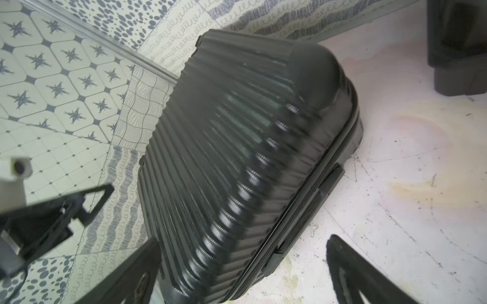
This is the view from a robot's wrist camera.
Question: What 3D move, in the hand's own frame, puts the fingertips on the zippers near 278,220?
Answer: 50 mm right, then 97 mm down, then 105 mm forward.

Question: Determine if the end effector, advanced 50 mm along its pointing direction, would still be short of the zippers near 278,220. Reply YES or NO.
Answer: YES

